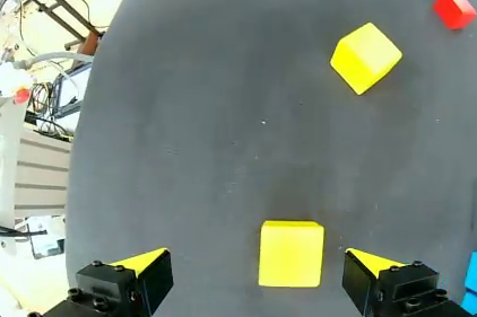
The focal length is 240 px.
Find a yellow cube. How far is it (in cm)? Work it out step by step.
Pixel: (292, 253)
Edge pixels: (258, 253), (322, 255)
Apparent size = sqrt((322 - 258)^2 + (255 - 253)^2) = 64 px
Actual size: about 2.9 cm
Depth = focal length * actual size / apparent size = 240 * 2.9 / 64 = 10.9 cm
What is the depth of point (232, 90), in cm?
14.5
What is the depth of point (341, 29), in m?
0.145
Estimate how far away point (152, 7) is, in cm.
15.7
